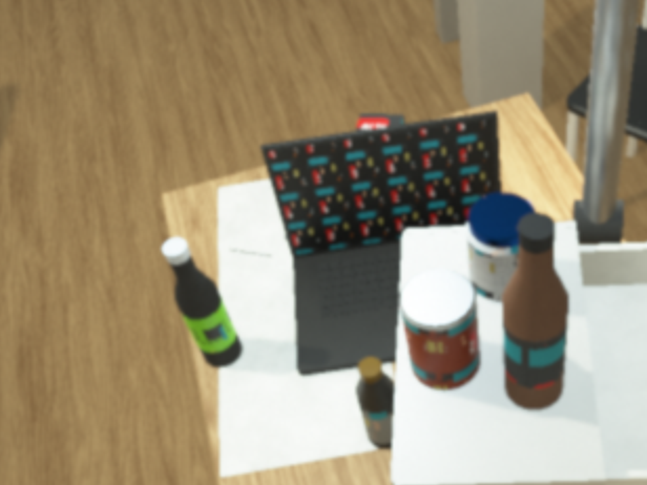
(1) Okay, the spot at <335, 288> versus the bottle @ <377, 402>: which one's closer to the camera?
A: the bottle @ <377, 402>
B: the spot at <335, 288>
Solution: A
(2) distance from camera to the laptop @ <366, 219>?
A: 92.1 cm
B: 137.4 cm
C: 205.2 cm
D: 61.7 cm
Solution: B
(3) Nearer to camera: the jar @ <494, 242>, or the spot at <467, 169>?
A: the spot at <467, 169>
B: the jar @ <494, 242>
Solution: B
